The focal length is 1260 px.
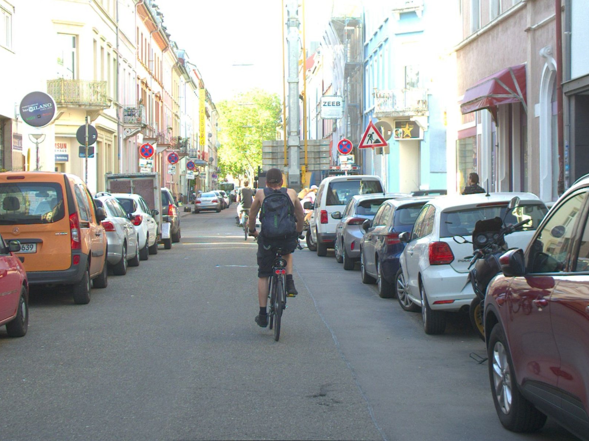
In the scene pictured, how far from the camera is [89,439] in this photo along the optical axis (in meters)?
7.94

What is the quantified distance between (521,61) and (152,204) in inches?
339

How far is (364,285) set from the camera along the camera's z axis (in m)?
20.4

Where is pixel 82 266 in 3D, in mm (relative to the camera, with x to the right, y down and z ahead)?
(-2778, 595, 16459)

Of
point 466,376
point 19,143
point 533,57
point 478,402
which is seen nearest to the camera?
point 478,402

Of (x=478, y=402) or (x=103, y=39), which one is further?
(x=103, y=39)

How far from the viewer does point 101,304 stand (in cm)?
1719

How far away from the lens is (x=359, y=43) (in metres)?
60.5

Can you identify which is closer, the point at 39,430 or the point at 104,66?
the point at 39,430

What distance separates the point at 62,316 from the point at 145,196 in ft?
40.3

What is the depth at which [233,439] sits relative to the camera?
312 inches

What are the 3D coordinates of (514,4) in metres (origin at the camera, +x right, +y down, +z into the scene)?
(4.85, -4.73, 27.89)

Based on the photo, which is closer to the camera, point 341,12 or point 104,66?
point 104,66

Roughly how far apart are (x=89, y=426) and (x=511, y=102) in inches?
711

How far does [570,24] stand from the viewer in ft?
72.0

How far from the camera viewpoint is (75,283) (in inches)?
649

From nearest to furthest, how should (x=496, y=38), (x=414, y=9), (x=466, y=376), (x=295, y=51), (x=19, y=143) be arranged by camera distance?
(x=466, y=376) < (x=496, y=38) < (x=19, y=143) < (x=414, y=9) < (x=295, y=51)

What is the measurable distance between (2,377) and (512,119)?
19.3m

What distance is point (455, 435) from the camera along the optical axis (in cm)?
821

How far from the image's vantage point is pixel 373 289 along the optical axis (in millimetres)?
19524

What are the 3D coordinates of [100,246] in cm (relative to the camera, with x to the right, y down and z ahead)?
(-266, 35, 1730)

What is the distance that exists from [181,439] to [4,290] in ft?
14.7

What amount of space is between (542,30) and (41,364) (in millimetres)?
15911
